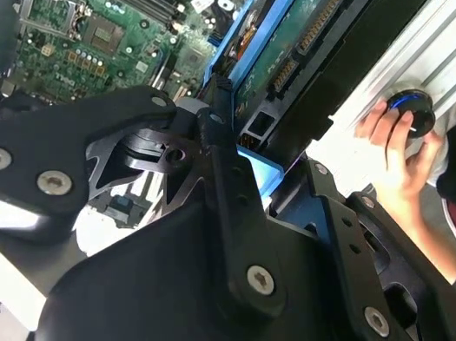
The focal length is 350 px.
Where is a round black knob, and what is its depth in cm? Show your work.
Pixel: (415, 101)
Opposite edges: (400, 92), (430, 130)
Apparent size = √((430 - 400)² + (130 - 92)²) = 48 px
Real size ≈ 6.1 cm
Depth = focal length · real size / apparent size = 350 · 6.1 / 48 = 44.5 cm
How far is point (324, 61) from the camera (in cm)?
10.9
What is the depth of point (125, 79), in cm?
45.1
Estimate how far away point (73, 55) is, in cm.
42.9
